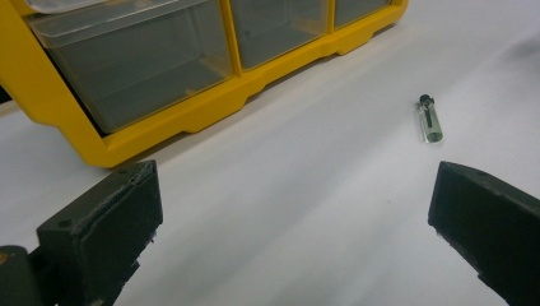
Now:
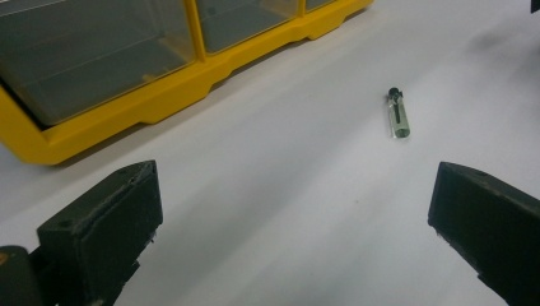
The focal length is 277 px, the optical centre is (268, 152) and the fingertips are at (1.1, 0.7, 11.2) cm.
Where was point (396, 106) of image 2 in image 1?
[427, 111]
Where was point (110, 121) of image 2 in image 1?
[157, 130]
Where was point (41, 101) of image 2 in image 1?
[102, 113]
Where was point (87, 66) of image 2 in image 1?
[139, 83]
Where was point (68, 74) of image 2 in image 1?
[124, 89]
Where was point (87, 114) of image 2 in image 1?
[138, 123]
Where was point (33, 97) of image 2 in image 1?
[98, 110]
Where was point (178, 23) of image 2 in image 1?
[218, 45]
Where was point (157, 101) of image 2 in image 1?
[197, 112]
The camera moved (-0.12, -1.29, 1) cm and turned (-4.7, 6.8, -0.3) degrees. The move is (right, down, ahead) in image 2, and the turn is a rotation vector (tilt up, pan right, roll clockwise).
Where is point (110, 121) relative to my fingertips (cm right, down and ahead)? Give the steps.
Same point in image 1: (157, 130)
Lens distortion: small
Without the rotation = (157, 130) rotated by (4.7, -6.8, 0.3) degrees = (115, 104)
Disparity in y = 104 - 121 = -17 px
Pixels from centre = 104 - 152 = -48 px
Depth = (focal length * move down - pixels from centre * move ahead) / disparity = (277 * (-1.29) - (-48) * 1) / (-17) = (-357.33 - (-48)) / (-17) = -309.33 / (-17) = 18.2 cm
Right of the camera = (x - centre x) * depth / focal length = (110 - 268) * 18.2 / 277 = -10.4 cm
Down from the camera = (y - centre y) * depth / focal length = (121 - 152) * 18.2 / 277 = -2.0 cm
Offset = (right, down, depth) - fingertips = (-10.4, -2.0, 18.2) - (1.1, 0.7, 11.2) = (-11.5, -2.7, 7.0) cm
If I closed now, would that point be between the fingertips? no
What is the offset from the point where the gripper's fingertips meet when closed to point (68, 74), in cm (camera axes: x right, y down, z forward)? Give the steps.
Same point in image 1: (124, 89)
Lens distortion: small
Without the rotation = (124, 89) rotated by (4.7, -6.8, 0.3) degrees = (76, 58)
Disparity in y = 58 - 74 = -16 px
Pixels from centre = 58 - 152 = -94 px
Depth = (focal length * move down - pixels from centre * move ahead) / disparity = (277 * (-1.29) - (-94) * 1) / (-16) = (-357.33 - (-94)) / (-16) = -263.33 / (-16) = 16.5 cm
Right of the camera ≈ -12.1 cm
Down from the camera ≈ -4.7 cm
Offset = (right, down, depth) - fingertips = (-12.1, -4.7, 16.5) - (1.1, 0.7, 11.2) = (-13.2, -5.4, 5.3) cm
If I closed now, would that point be between the fingertips? no
